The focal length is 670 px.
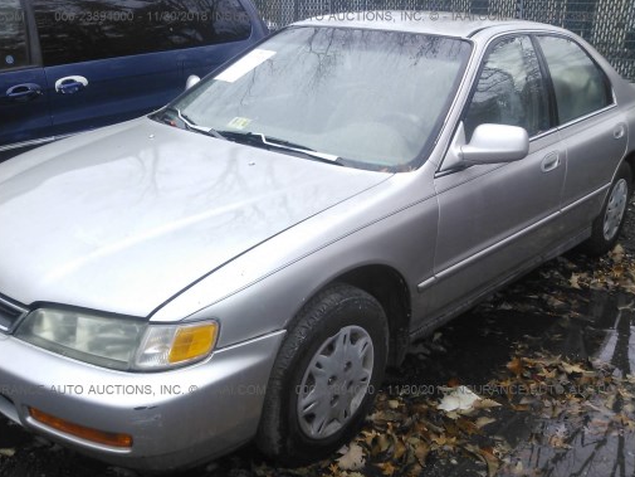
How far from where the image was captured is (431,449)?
2.81m

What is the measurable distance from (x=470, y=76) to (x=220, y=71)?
56.3 inches

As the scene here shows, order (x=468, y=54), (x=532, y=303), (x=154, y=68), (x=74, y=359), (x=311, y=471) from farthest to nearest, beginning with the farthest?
1. (x=154, y=68)
2. (x=532, y=303)
3. (x=468, y=54)
4. (x=311, y=471)
5. (x=74, y=359)

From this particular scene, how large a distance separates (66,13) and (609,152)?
3.79m

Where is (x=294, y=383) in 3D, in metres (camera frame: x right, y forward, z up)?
(-0.08, 2.37, -0.51)

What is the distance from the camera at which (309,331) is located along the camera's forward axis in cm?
236

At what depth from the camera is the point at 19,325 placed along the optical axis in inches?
84.6

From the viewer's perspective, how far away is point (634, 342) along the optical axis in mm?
3809

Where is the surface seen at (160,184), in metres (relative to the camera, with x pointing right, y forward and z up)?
(-0.64, 2.70, 0.22)

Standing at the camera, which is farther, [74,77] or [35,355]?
[74,77]

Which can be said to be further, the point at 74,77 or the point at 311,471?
the point at 74,77

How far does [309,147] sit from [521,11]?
5.70 meters

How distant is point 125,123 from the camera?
3.63 meters

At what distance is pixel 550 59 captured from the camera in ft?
12.8

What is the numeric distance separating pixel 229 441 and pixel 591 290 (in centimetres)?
305

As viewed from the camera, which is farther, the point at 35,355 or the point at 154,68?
the point at 154,68

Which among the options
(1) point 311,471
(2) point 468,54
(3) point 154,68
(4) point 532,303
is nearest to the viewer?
(1) point 311,471

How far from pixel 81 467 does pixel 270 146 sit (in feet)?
5.14

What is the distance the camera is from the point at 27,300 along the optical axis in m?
2.14

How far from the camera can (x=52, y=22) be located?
4601 millimetres

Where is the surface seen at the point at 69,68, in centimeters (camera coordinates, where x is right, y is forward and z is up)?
(-175, 463, 120)

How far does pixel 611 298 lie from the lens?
4327 mm

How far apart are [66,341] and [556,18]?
23.4 ft
